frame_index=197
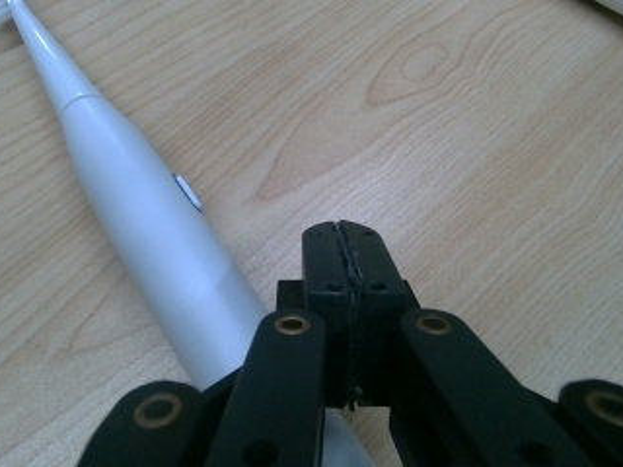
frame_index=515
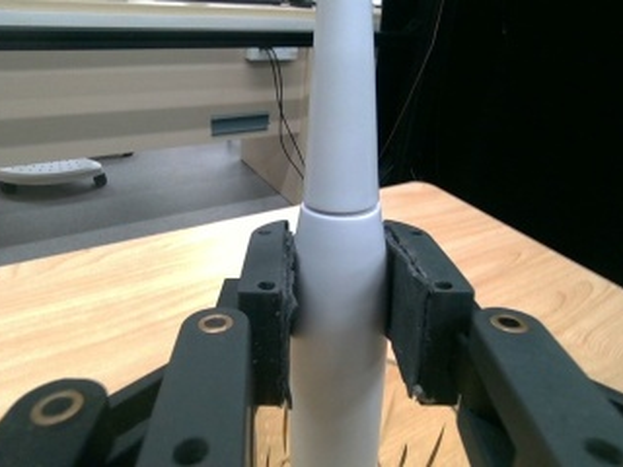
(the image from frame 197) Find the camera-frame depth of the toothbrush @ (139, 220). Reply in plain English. Along the camera's viewing axis, the toothbrush @ (139, 220) is 11.4 cm out.
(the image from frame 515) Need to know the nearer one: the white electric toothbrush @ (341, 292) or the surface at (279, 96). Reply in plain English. Of the white electric toothbrush @ (341, 292) and the surface at (279, 96), the one in front from the camera's view is the white electric toothbrush @ (341, 292).
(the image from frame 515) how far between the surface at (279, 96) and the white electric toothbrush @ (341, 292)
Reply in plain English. The straight-line distance between the surface at (279, 96) and the white electric toothbrush @ (341, 292) is 140.6 cm.
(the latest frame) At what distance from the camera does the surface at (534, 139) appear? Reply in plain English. The surface at (534, 139) is at a depth of 115.7 cm.
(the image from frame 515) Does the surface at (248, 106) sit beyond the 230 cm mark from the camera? no
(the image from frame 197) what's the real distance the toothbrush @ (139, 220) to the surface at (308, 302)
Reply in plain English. The straight-line distance between the toothbrush @ (139, 220) and the surface at (308, 302) is 6.2 cm.
